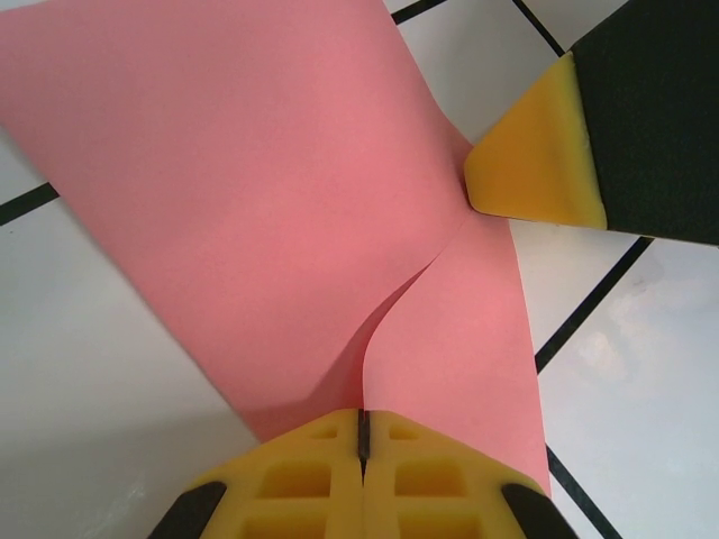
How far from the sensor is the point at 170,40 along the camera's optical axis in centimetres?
10.8

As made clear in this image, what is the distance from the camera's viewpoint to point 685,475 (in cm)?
11.8

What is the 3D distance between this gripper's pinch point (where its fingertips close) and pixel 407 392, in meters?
0.014

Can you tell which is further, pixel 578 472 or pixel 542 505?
pixel 578 472

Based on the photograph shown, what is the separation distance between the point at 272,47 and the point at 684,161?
3.80 inches

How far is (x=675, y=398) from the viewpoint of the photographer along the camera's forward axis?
0.406 feet

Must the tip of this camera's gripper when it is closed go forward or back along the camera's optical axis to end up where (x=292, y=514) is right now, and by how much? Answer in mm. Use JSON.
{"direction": "back", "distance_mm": 36}

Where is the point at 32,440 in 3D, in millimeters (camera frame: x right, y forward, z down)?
(-59, 80, 31)

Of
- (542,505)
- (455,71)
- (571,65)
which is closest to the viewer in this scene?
(542,505)

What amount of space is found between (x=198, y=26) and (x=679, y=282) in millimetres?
156

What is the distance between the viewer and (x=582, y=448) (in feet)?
0.365

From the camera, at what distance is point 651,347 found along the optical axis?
12.6cm

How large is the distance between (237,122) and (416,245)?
53mm

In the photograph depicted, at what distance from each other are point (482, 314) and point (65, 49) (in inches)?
4.58

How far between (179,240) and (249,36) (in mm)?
58

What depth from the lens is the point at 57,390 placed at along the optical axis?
83 millimetres

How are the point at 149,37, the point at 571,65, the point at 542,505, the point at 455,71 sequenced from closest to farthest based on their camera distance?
1. the point at 542,505
2. the point at 571,65
3. the point at 149,37
4. the point at 455,71

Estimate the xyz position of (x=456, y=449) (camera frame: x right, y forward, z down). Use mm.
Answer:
(17, 74, 30)

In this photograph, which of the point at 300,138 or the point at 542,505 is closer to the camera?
the point at 542,505

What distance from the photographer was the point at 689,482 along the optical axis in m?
0.118

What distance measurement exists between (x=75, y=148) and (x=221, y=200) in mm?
32

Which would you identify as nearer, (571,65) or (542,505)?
(542,505)

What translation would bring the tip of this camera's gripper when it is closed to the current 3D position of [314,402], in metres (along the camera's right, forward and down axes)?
(-0.011, 0.002, -0.006)

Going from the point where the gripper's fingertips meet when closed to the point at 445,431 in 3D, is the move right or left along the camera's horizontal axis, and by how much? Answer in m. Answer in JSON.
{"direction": "right", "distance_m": 0.019}

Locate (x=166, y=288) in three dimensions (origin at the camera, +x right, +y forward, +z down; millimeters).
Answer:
(-40, 93, 3)

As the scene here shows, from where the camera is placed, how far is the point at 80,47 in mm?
101

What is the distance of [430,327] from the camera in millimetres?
108
